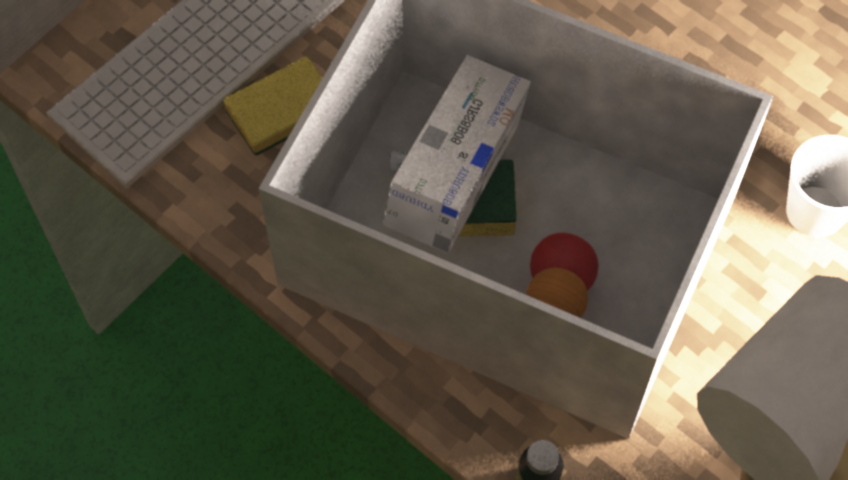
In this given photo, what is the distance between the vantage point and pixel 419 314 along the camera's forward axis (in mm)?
1603

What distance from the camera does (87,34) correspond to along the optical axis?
184.6 centimetres

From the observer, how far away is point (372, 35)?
5.388 ft

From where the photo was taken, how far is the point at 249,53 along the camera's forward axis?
5.956 ft

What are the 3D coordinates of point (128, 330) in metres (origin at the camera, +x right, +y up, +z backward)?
(-0.450, -0.138, -2.471)

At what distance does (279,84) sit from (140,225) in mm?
631

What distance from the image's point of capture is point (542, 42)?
164.4 cm

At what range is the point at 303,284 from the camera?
1677mm

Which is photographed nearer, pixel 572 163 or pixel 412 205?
pixel 412 205

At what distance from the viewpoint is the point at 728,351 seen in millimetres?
1680

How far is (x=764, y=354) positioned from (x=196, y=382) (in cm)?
147.1

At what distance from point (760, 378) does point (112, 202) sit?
4.393 feet

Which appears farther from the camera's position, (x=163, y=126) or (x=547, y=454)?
(x=163, y=126)

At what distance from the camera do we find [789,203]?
1717 mm

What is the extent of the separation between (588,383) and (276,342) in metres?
0.981

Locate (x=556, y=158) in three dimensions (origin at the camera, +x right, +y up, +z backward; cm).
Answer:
(14.5, 8.9, -177.4)
